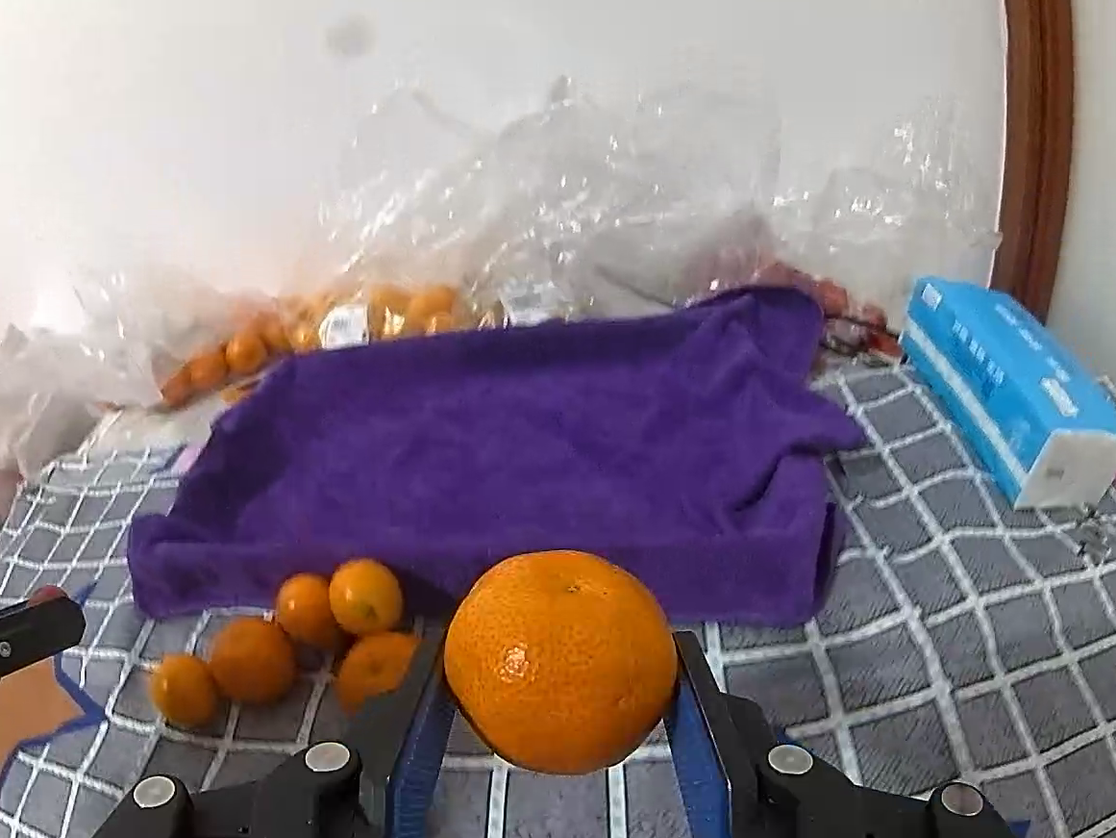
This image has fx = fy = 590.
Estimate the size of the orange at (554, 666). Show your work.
True span ≈ 3.9 cm
Edge pixels: (487, 742), (634, 577)
Span in the image = √((634 - 487)² + (742 - 577)²) = 221 px
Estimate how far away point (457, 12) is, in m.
0.368
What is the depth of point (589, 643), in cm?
9.3
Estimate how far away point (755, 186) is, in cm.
31.7
